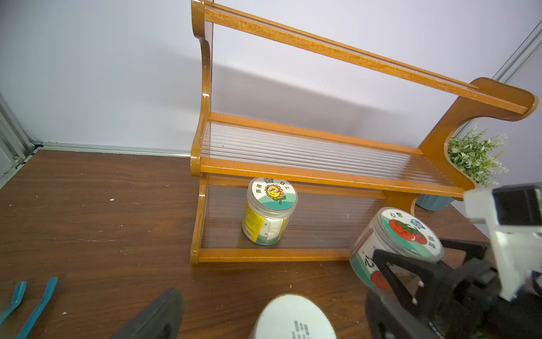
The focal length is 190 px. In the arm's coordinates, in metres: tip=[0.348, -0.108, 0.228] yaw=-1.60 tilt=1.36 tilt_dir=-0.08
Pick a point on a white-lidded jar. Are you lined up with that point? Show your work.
White-lidded jar: pixel (293, 318)
Where the gripper would land if lowered vertically: below the image
Error right in the image ~ 0.049 m
Error up in the image ~ 0.025 m
Image right, in the arm's axes = (cos(yaw), sin(yaw)) = (cos(-1.60), sin(-1.60)) = (-0.029, -1.000)
Image up, in the arm's axes = (-sin(yaw), cos(yaw)) = (1.000, -0.029)
Move = error right * image right + error up * image up = 0.049 * (-0.029, -1.000) + 0.025 * (1.000, -0.029) = (0.024, -0.050) m
Target = tip + move = (0.348, -0.108) + (0.024, -0.050) = (0.372, -0.158) m
Distance to move = sqrt(0.024**2 + (-0.050)**2) = 0.055 m
Lined up (within 0.02 m)? 0.055 >= 0.02, so no
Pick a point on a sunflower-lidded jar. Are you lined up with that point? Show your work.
Sunflower-lidded jar: pixel (269, 211)
Where the gripper would land if lowered vertically: below the image
Error right in the image ~ 0.023 m
Error up in the image ~ 0.156 m
Image right, in the arm's axes = (cos(yaw), sin(yaw)) = (cos(-1.60), sin(-1.60)) = (-0.029, -1.000)
Image up, in the arm's axes = (-sin(yaw), cos(yaw)) = (1.000, -0.029)
Move = error right * image right + error up * image up = 0.023 * (-0.029, -1.000) + 0.156 * (1.000, -0.029) = (0.155, -0.028) m
Target = tip + move = (0.348, -0.108) + (0.155, -0.028) = (0.503, -0.136) m
Distance to move = sqrt(0.155**2 + (-0.028)**2) = 0.158 m
Lined up (within 0.02 m)? 0.158 >= 0.02, so no
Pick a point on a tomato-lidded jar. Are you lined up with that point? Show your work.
Tomato-lidded jar: pixel (404, 234)
Where the gripper would land if lowered vertically: below the image
Error right in the image ~ 0.201 m
Error up in the image ~ 0.115 m
Image right, in the arm's axes = (cos(yaw), sin(yaw)) = (cos(-1.60), sin(-1.60)) = (-0.029, -1.000)
Image up, in the arm's axes = (-sin(yaw), cos(yaw)) = (1.000, -0.029)
Move = error right * image right + error up * image up = 0.201 * (-0.029, -1.000) + 0.115 * (1.000, -0.029) = (0.109, -0.204) m
Target = tip + move = (0.348, -0.108) + (0.109, -0.204) = (0.457, -0.312) m
Distance to move = sqrt(0.109**2 + (-0.204)**2) = 0.231 m
Lined up (within 0.02 m)? 0.231 >= 0.02, so no
